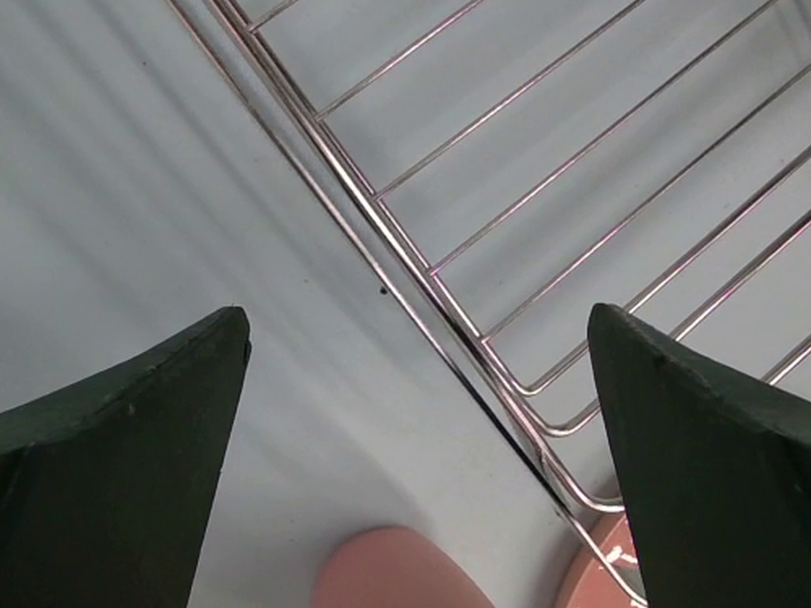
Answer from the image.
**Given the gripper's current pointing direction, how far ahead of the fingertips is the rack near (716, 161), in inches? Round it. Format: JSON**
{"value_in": 4}

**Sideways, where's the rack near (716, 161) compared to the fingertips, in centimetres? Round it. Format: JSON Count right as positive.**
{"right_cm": 12}

